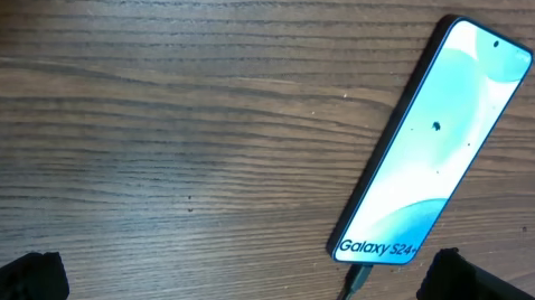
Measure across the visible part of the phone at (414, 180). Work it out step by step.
Actual span ≈ 15.6 cm
Opposite edges: (373, 263), (491, 30)
Span in pixels = √((491 - 373)² + (263 - 30)²) = 261 px
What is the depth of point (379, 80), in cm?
19.1
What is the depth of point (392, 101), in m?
0.200
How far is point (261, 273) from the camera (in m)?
0.224
